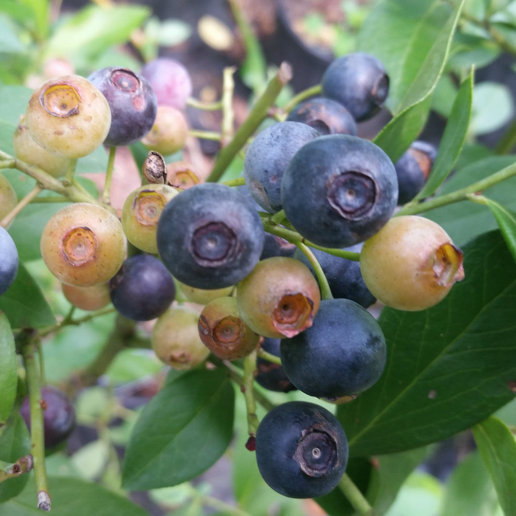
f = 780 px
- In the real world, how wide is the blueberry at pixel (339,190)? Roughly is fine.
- approx. 15 millimetres
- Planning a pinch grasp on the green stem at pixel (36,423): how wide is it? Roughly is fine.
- approx. 2 millimetres
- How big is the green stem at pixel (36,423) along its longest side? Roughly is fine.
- approx. 28 millimetres
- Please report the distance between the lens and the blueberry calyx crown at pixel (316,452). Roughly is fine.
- approx. 116 millimetres
